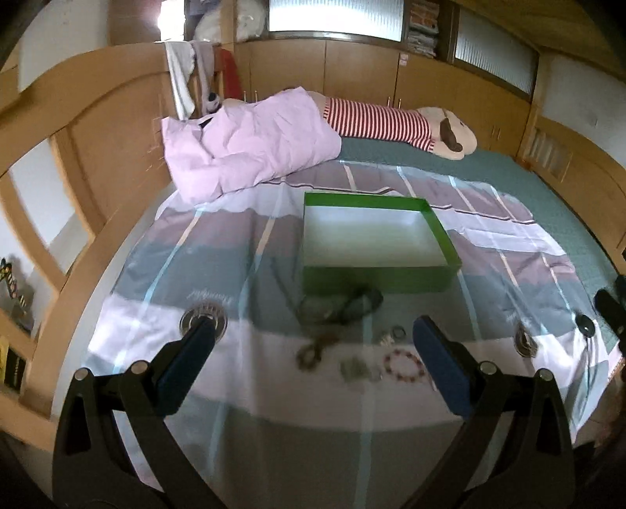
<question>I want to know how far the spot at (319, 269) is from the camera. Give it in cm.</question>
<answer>Roughly 35.2 cm</answer>
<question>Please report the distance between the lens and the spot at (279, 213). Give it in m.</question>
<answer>Roughly 0.552 m</answer>
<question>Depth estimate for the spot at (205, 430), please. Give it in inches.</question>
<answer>Roughly 8.7 in</answer>
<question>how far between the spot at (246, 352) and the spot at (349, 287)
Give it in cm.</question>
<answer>Roughly 18.9 cm</answer>
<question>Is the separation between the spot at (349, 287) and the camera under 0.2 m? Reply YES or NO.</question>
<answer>NO</answer>
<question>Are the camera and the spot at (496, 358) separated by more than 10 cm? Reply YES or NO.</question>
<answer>YES</answer>
